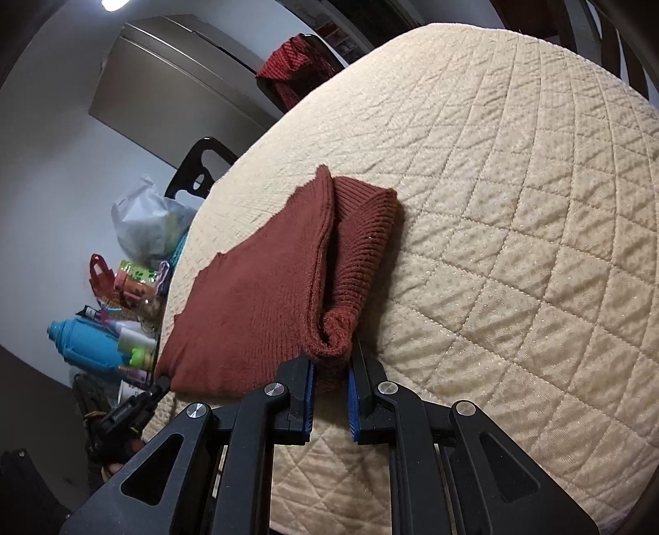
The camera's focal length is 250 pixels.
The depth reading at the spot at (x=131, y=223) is seventy-six centimetres.
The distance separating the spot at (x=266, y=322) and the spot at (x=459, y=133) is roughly twenty-one centimetres.
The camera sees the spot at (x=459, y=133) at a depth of fifteen centimetres.
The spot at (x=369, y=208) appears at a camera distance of fifteen centimetres.
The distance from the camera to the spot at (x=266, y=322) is nineteen centimetres.
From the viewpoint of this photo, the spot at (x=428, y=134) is seventeen centimetres away.
